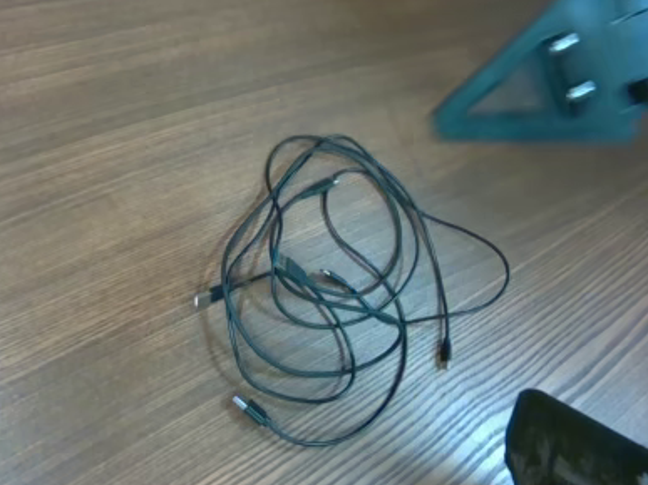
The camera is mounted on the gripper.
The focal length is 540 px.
How far to the side of the end effector does the small plug at (246, 403) lie? Reply in plain English.
Answer: Around 0.5 centimetres to the left.
Depth of the small plug at (246, 403) from the viewer? Reply in plain English.
Answer: Somewhere near 41.9 centimetres.
